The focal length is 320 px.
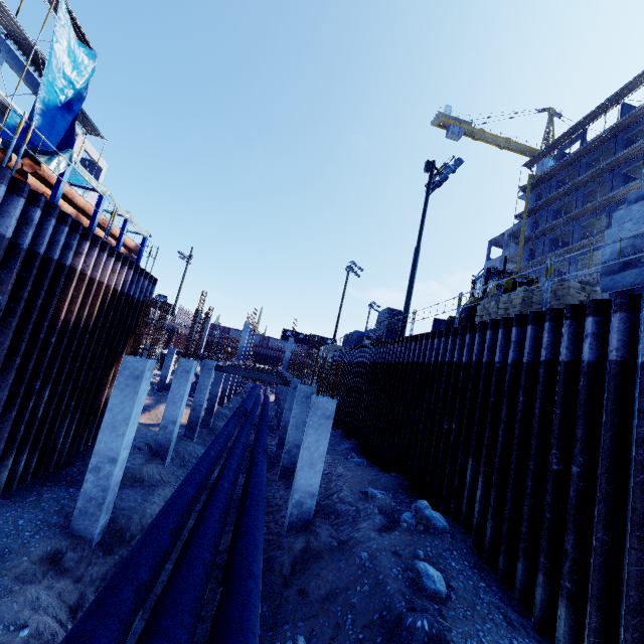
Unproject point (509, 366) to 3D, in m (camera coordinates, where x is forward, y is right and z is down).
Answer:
(8.11, 4.73, 1.13)

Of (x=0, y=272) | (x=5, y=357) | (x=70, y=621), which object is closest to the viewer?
(x=70, y=621)

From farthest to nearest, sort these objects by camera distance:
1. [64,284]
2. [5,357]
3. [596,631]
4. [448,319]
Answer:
[448,319] > [64,284] > [5,357] > [596,631]

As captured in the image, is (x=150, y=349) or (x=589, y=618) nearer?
(x=589, y=618)

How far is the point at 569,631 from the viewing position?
5395 mm

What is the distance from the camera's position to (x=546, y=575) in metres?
5.98

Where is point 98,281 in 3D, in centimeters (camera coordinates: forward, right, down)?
(1045, -726, -132)

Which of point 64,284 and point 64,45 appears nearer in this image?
point 64,284

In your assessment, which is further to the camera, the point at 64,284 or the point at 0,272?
the point at 64,284

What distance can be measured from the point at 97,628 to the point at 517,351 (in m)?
9.14

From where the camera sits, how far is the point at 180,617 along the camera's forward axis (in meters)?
4.20

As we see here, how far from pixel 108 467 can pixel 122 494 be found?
281cm

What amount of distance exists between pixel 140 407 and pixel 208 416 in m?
14.8

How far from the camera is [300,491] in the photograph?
8.38 m

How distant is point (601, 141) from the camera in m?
35.1

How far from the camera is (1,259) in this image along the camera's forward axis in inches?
263

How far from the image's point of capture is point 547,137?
62250mm

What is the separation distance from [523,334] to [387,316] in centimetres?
1343

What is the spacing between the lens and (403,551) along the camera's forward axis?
7.07m

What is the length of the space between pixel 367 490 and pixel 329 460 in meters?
4.50

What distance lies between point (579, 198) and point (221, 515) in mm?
47384

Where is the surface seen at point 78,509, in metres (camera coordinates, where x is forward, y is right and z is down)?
(7.57, -5.71, 4.41)

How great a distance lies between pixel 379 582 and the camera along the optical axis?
6270mm
